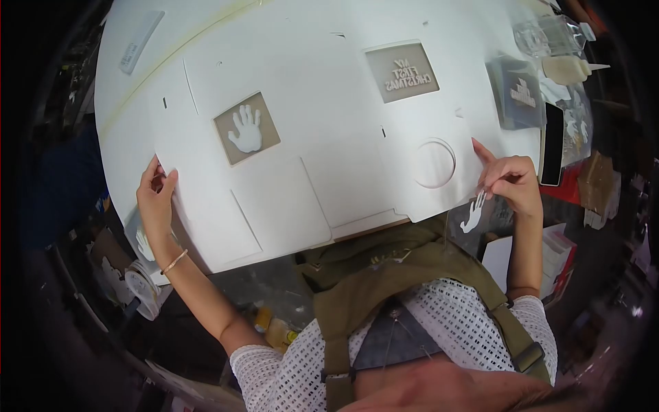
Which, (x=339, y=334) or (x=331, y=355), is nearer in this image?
(x=331, y=355)

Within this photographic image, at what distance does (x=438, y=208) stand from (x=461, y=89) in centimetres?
18.5

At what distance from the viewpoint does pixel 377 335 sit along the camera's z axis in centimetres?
22.5

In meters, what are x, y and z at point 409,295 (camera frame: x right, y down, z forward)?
(0.085, 0.103, 0.255)

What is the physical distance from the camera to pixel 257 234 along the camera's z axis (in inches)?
11.77

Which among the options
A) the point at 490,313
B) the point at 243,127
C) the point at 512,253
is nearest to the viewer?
the point at 490,313

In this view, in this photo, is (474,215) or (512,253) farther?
(512,253)

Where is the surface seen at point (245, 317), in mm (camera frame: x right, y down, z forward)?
(-675, 691, 1215)

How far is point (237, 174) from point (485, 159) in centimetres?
36.3

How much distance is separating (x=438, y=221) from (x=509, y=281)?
0.213 meters

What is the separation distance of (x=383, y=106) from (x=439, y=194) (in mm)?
148

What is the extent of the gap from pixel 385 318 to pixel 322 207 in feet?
0.552

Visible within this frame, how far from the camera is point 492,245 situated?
104.4 centimetres

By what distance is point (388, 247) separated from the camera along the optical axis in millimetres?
356

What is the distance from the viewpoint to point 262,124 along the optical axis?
242 mm

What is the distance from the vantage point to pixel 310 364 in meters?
0.213

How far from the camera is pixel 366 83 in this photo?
22.5 centimetres

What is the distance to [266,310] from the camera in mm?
1350

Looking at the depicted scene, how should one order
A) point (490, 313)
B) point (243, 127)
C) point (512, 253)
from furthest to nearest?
point (512, 253), point (243, 127), point (490, 313)

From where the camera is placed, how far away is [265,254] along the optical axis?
12.41 inches

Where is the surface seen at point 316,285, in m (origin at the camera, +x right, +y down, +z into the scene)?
(-0.052, 0.128, 0.378)

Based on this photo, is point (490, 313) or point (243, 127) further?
point (243, 127)

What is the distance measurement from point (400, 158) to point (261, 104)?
0.645 ft
